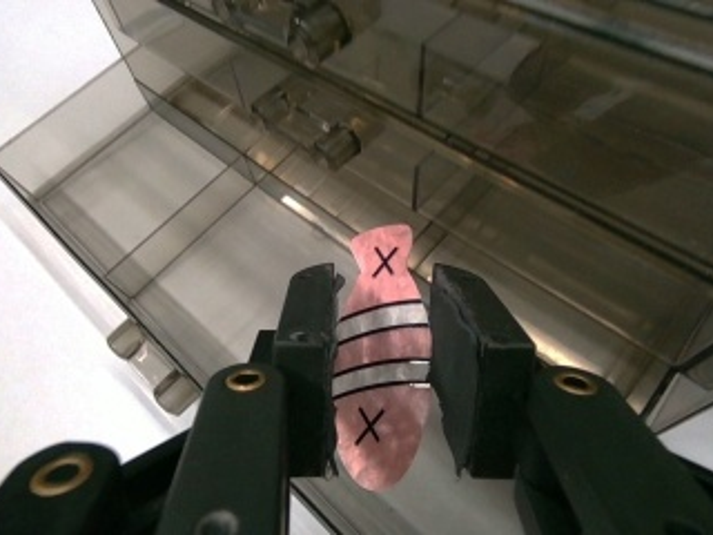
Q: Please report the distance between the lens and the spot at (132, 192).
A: 7.6 in
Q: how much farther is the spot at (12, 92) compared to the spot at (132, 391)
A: 3.3 in
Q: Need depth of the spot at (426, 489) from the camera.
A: 5.2 in
